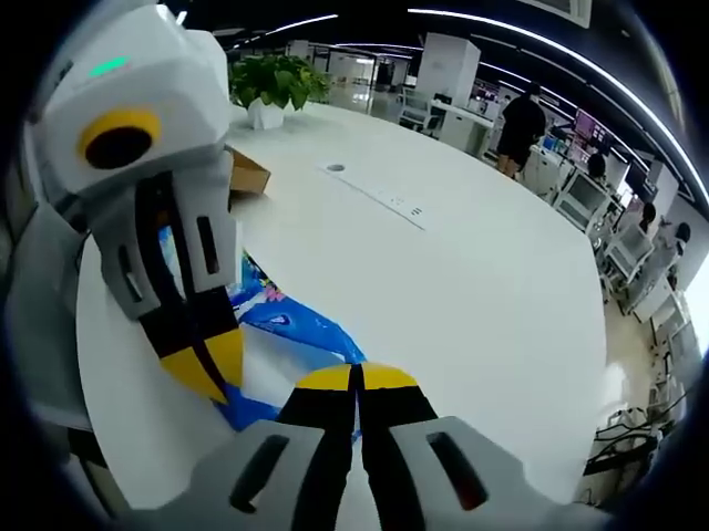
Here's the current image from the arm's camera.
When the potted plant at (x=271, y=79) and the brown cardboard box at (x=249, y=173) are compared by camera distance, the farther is the potted plant.
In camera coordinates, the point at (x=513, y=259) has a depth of 13.7 inches.
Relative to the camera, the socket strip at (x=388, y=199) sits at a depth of 16.4 inches.
